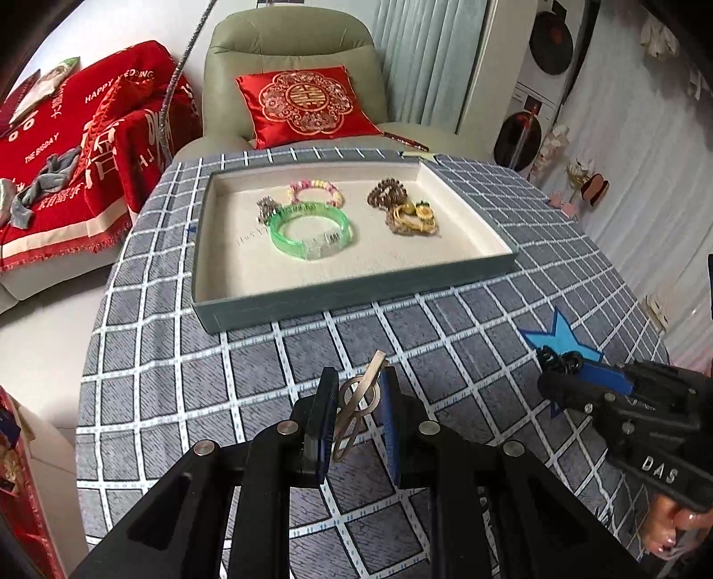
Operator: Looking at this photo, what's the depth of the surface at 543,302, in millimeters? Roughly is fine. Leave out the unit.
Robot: 254
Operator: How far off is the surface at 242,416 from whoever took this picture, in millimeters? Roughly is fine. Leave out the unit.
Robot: 147
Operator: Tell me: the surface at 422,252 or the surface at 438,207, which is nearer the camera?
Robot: surface at 422,252
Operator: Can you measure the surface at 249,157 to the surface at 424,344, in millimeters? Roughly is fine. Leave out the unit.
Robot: 394
